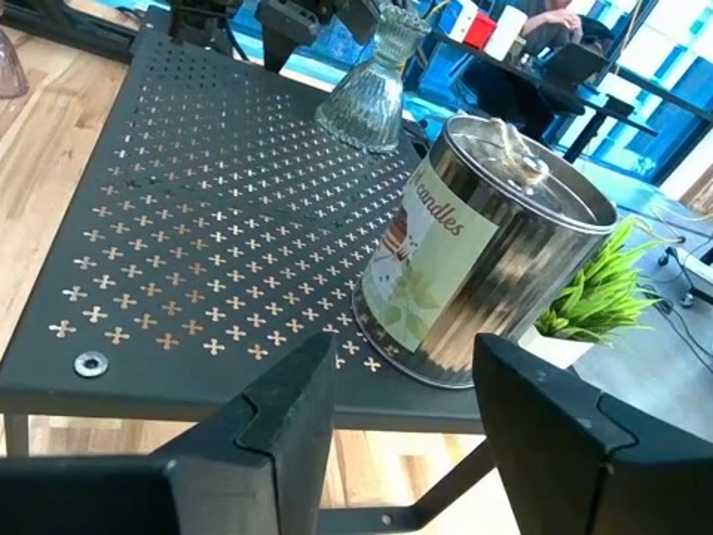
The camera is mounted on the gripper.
The true width of the lidded silver tin at pixel x=486, y=244 is 67 millimeters.
The longest visible dimension of the lidded silver tin at pixel x=486, y=244 is 114 millimeters.
